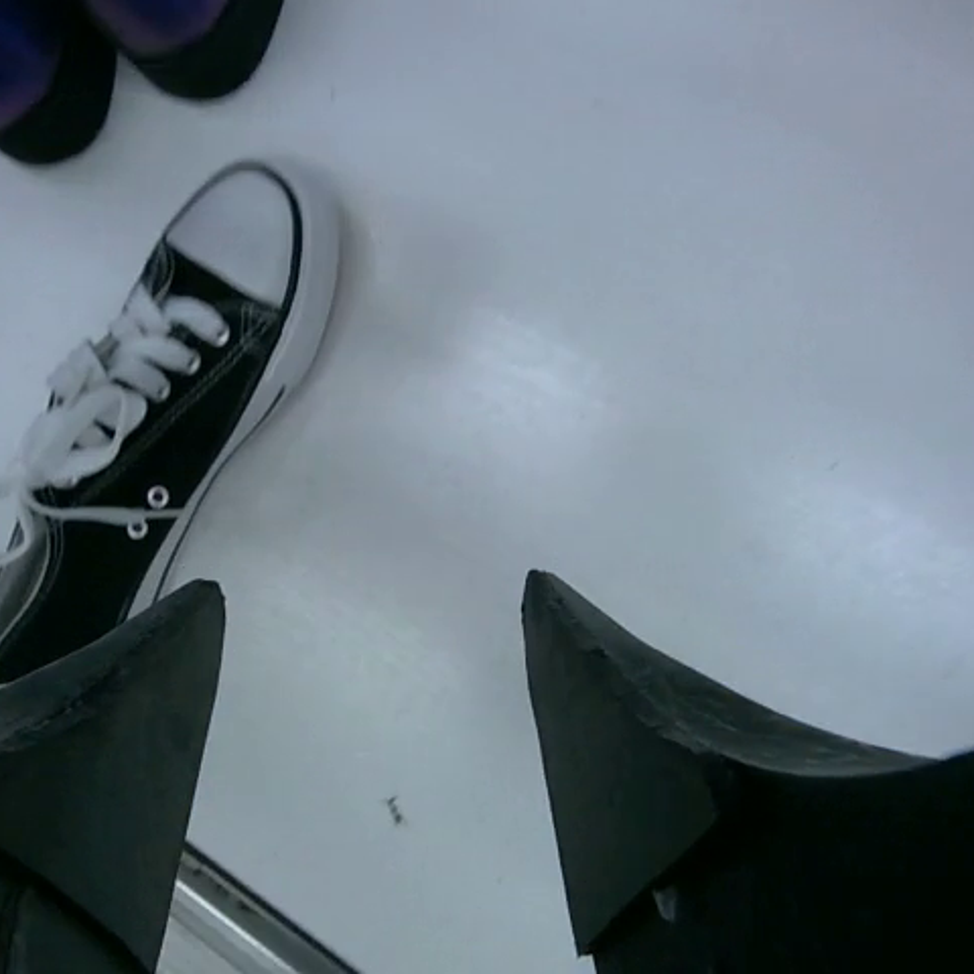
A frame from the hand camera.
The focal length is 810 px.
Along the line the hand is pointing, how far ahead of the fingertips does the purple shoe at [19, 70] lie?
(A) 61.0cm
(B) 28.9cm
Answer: B
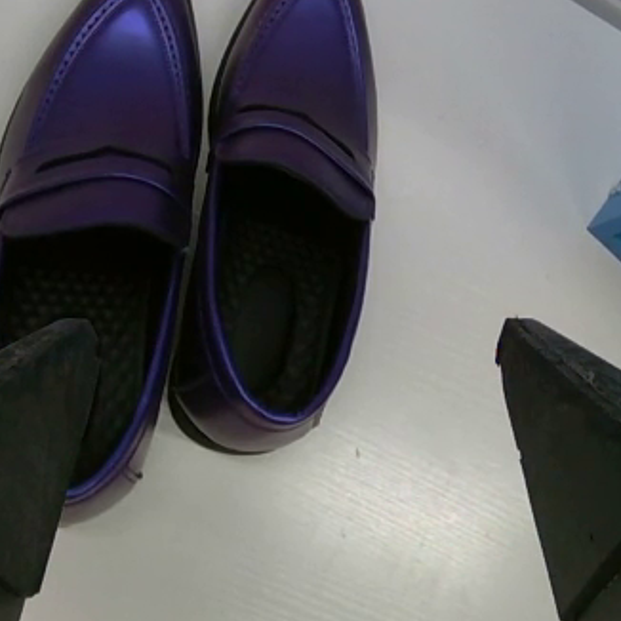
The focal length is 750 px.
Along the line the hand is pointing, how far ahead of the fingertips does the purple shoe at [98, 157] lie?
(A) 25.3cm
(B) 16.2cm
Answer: B
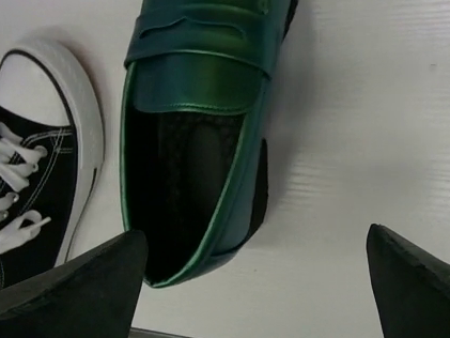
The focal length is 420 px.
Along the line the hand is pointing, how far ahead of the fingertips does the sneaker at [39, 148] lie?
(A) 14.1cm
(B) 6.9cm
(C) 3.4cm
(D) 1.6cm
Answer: A
